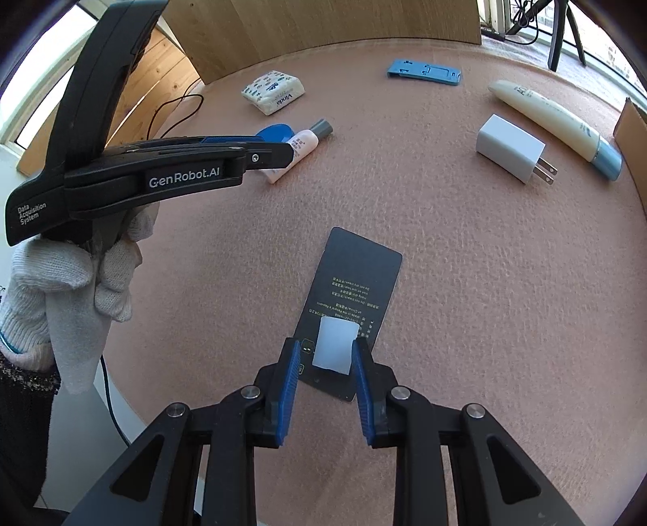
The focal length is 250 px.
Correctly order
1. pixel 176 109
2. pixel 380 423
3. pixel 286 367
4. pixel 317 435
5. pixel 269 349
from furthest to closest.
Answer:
pixel 176 109, pixel 269 349, pixel 317 435, pixel 286 367, pixel 380 423

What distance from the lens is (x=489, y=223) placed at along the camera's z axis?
0.129m

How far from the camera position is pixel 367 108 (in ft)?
0.622

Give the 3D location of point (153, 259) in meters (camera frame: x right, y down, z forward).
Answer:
(-0.197, -0.024, 0.238)

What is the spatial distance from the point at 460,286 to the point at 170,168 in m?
0.154

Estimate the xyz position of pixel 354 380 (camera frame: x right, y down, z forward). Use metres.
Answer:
(0.017, 0.057, 0.134)

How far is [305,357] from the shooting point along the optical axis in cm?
14.7

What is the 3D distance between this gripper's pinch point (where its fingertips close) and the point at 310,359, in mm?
22

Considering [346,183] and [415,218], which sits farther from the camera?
[346,183]

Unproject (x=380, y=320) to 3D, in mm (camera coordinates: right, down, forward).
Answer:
(32, 23, 139)

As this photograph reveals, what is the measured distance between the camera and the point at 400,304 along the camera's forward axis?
0.452 feet

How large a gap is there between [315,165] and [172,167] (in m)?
0.132

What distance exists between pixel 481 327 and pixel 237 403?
12.5 cm

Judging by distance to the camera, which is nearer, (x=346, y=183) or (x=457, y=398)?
(x=457, y=398)

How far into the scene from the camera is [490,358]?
4.37 inches

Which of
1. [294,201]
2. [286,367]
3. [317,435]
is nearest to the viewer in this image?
[286,367]

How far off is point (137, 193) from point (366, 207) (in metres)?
0.136

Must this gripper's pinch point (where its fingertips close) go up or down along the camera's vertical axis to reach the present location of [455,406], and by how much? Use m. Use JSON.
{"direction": "down", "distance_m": 0.032}

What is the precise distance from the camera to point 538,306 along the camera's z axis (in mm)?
106

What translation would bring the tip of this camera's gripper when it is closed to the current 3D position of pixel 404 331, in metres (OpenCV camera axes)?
(0.044, -0.008, 0.004)

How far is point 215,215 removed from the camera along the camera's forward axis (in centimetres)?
21.4

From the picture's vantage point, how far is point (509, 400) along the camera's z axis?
9.9cm

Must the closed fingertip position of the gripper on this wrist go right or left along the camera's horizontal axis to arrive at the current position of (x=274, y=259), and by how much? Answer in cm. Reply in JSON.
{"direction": "left", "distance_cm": 3.7}

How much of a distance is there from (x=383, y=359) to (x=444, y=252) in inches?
2.84

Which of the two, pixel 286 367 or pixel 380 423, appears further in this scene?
pixel 286 367

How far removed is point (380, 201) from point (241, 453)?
158 mm

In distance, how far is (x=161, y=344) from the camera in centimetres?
19.8
